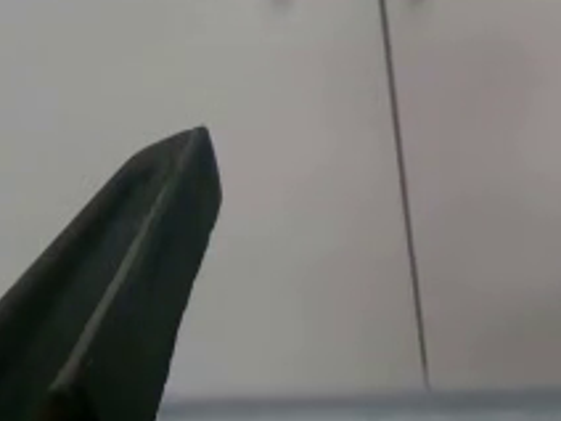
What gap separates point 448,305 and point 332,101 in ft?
0.741

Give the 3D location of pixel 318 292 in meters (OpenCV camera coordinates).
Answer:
(0.034, 0.066, 0.712)

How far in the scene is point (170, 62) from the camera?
573 millimetres

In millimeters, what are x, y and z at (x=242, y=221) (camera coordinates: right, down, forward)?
(-25, 7, 663)

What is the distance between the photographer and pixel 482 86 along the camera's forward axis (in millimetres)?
552

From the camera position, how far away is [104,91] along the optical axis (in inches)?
23.42

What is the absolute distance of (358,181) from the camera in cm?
62.4

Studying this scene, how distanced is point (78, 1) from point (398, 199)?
9.75 inches

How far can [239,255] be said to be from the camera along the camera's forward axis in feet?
2.265

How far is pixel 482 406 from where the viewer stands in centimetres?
89.0

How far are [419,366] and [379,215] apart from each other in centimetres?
19.3

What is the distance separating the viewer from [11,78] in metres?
0.598

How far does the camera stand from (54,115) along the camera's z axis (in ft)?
2.016

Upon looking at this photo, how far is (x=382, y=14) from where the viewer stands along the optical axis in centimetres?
52.7

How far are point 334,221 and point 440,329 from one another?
15.3 centimetres

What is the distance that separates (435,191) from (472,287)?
11.2cm

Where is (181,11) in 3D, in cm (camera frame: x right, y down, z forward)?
(-5.6, -12.0, 54.5)
